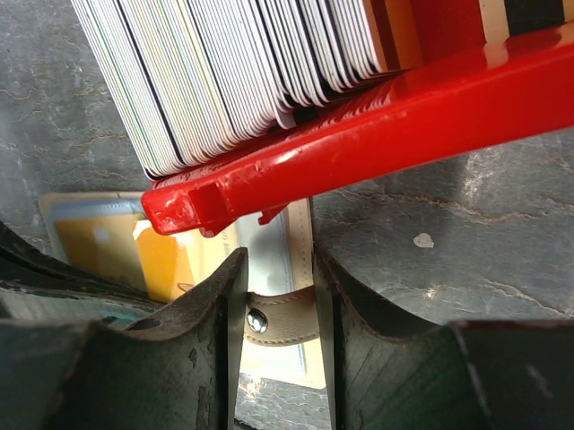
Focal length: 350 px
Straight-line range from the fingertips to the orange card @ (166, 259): 63mm.
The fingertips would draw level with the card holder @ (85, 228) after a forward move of 43mm.
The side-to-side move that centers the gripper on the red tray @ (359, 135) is 13mm to the right.
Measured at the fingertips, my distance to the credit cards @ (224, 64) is 88mm.
